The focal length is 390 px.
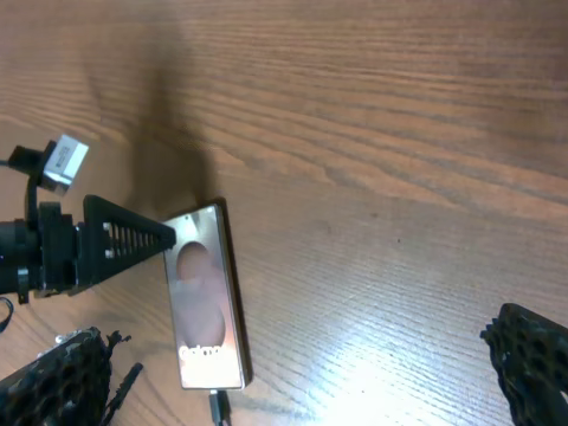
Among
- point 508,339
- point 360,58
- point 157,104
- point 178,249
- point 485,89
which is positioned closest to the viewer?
point 508,339

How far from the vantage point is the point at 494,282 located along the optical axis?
0.244 m

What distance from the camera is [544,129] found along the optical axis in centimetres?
23.6

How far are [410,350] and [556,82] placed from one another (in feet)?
0.648

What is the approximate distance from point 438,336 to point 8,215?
591mm

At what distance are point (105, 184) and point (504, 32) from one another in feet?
1.354

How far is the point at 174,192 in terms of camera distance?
0.390m

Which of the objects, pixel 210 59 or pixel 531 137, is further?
pixel 210 59

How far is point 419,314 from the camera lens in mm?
265

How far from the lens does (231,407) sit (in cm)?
33.8

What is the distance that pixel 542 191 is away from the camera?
9.22 inches

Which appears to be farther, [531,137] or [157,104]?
[157,104]

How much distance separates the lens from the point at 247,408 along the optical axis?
329mm

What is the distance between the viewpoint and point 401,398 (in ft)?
0.876

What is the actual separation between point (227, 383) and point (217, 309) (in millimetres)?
64

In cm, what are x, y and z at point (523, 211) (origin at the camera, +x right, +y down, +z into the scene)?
(15.0, -0.1, 23.8)

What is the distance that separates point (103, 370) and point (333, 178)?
0.236 meters

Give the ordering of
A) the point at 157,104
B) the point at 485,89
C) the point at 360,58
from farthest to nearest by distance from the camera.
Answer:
the point at 157,104, the point at 360,58, the point at 485,89

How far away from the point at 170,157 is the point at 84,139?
0.510 feet

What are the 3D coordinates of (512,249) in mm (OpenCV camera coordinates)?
(145, 23, 240)

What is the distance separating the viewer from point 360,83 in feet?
0.979

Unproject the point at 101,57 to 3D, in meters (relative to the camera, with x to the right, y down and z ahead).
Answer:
(-0.224, -0.191, 0.468)
